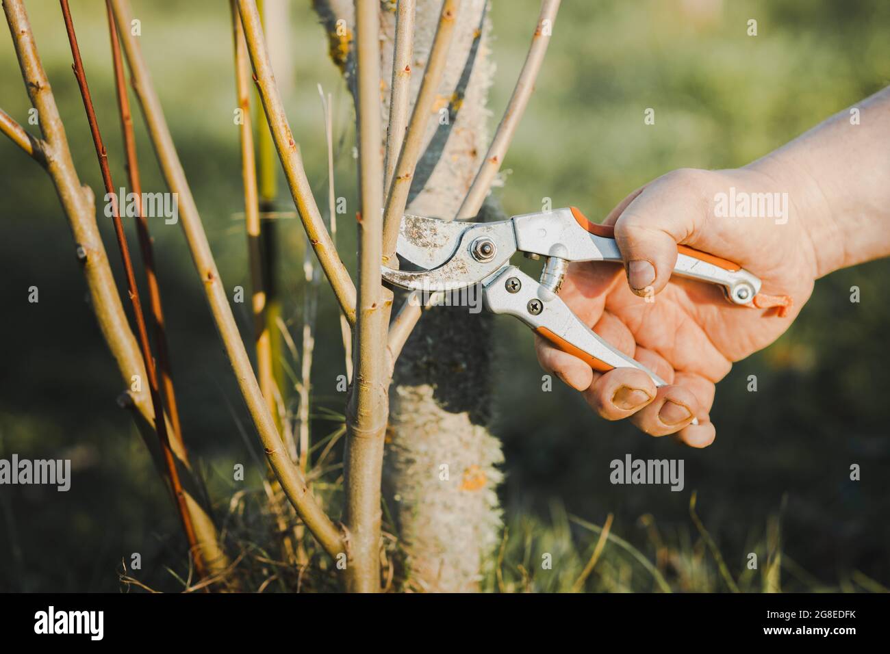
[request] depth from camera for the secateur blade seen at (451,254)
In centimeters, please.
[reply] 59.1
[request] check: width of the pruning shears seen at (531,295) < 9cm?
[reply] Yes
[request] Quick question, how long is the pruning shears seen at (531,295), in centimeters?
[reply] 20.0
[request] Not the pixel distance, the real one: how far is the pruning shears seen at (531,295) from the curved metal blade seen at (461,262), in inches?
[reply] 1.6
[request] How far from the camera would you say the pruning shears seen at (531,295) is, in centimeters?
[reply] 60.2
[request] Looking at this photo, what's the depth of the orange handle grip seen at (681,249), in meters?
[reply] 0.625
